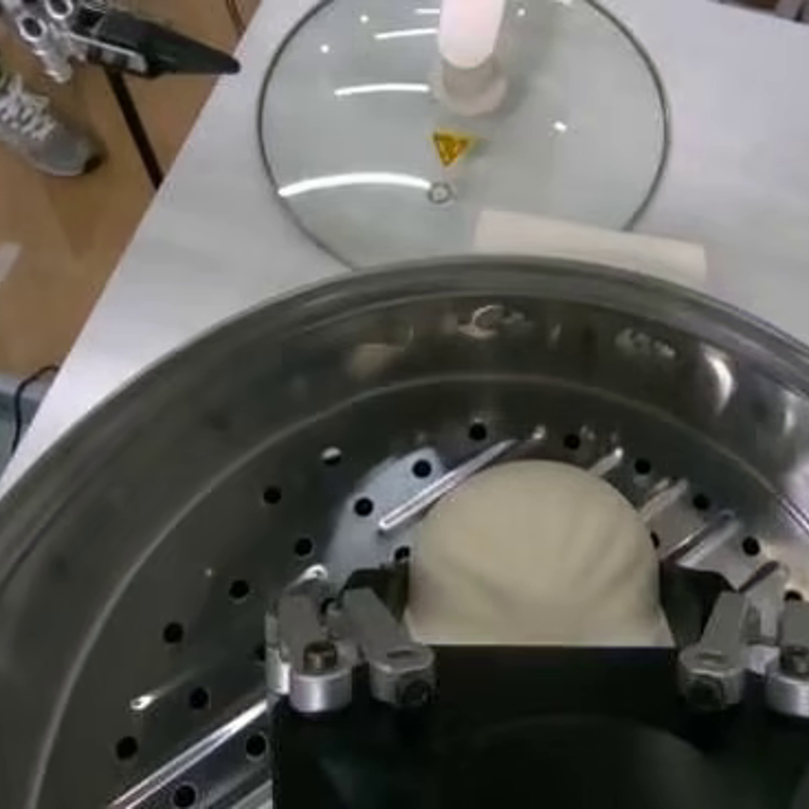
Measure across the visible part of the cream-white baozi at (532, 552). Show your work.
True size: about 7.8 cm
Endpoints: (412, 552), (656, 552)
Size in the image = 656 - 412 = 244 px
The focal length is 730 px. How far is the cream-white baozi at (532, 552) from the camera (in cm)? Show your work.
Distance = focal length * true size / size in the image = 730 * 7.8 / 244 = 23.3 cm
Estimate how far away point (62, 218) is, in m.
1.328
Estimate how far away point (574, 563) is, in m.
0.228
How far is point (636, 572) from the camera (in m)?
0.231
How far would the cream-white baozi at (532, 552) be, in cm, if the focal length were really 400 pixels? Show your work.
Distance = focal length * true size / size in the image = 400 * 7.8 / 244 = 12.8 cm
